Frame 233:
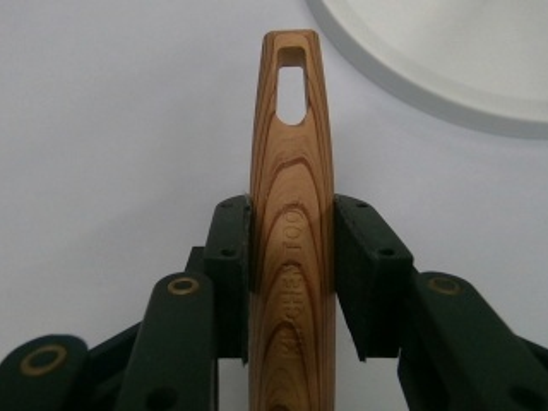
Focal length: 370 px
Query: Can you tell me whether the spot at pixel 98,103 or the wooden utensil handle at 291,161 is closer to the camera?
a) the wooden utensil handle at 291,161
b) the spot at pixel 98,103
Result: a
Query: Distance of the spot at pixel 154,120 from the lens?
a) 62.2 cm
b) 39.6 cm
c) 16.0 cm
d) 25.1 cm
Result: c
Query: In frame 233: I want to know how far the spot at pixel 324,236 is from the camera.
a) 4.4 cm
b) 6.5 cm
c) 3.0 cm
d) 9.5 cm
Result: d
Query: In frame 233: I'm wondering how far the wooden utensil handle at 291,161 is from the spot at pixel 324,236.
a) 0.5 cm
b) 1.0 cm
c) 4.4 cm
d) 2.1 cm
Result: d
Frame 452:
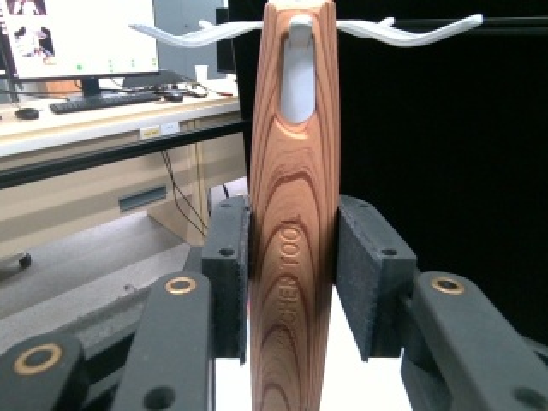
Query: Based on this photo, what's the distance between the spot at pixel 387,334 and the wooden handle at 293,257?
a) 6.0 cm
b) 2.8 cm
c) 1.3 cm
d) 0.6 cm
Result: b
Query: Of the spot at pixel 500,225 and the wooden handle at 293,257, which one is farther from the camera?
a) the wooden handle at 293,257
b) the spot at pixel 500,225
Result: b
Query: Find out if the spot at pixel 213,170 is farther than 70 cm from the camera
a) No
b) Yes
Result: b
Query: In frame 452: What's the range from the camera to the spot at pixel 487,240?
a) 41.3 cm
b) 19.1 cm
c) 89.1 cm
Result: c
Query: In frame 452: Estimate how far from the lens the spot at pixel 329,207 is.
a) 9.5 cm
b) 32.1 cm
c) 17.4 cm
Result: a
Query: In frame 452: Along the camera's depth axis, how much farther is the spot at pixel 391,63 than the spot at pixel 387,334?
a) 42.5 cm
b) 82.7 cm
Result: b
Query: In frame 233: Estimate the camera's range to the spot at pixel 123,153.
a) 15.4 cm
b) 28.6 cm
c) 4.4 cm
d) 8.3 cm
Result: a
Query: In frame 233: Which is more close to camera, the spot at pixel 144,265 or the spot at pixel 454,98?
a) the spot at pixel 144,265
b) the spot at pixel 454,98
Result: a
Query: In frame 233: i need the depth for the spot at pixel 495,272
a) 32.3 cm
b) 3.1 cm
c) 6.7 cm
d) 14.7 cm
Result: d
